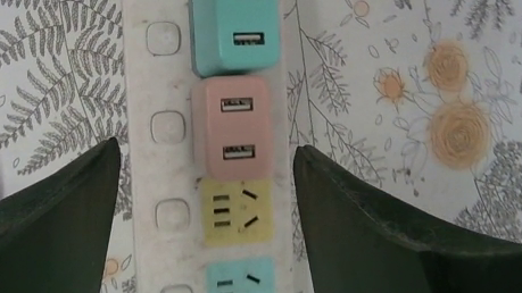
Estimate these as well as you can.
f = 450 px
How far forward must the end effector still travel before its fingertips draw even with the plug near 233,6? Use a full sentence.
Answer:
The approach depth from the fingertips to the plug near 233,6 is about 0.052 m.
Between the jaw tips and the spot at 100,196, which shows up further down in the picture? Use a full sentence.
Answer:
The spot at 100,196 is further down in the picture.
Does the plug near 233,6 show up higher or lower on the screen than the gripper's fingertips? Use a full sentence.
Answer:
In the image, the plug near 233,6 appears higher than the gripper's fingertips.
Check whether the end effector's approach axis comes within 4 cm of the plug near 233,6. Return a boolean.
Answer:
True
